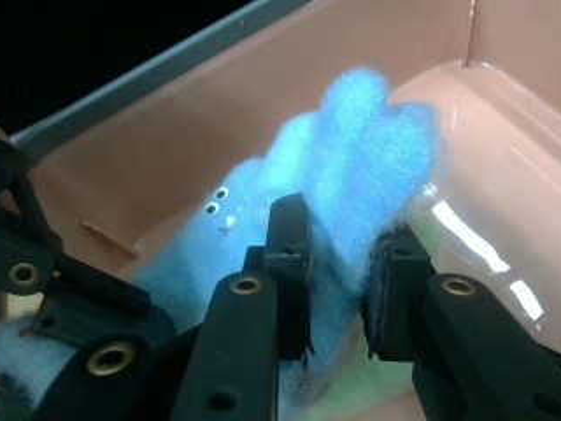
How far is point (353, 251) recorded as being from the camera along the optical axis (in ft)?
0.270

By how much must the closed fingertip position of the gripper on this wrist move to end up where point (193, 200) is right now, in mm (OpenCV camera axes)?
(-63, -12, 114)

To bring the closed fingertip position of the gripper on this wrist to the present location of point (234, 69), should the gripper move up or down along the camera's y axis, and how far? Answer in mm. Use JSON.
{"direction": "up", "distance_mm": 72}

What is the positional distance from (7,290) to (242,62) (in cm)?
13.5

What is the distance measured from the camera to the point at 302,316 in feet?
0.241

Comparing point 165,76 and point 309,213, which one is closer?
point 309,213

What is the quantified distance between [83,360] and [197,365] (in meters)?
0.017

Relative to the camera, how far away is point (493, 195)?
18.0 centimetres

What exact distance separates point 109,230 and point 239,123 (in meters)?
0.090

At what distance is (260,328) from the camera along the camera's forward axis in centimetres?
5.8

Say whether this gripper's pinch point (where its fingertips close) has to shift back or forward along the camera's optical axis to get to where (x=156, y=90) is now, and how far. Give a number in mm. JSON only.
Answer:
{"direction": "forward", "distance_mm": 58}

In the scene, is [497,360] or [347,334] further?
[347,334]

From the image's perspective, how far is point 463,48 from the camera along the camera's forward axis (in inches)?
8.41

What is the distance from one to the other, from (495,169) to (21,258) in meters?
0.195

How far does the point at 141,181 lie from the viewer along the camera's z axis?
201mm

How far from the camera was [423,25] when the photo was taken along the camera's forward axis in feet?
0.654

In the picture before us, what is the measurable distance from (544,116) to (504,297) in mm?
100

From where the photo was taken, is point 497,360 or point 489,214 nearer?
point 497,360

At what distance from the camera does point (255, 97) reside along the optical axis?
0.192m

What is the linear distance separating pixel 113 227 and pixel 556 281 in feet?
0.702

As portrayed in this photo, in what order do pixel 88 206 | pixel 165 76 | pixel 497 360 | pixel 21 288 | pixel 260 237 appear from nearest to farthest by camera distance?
1. pixel 497 360
2. pixel 21 288
3. pixel 260 237
4. pixel 165 76
5. pixel 88 206

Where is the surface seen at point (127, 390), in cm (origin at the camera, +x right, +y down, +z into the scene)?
(-2.0, 2.3, 4.9)

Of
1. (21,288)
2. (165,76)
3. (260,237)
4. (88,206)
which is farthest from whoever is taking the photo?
(88,206)

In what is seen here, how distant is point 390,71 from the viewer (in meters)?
0.214

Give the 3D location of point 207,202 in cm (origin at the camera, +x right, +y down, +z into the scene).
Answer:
(-2.4, -0.3, 12.5)

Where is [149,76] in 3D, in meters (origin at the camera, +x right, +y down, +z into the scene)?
(-0.056, -0.058, 0.166)

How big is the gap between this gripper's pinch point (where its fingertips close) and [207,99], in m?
0.103
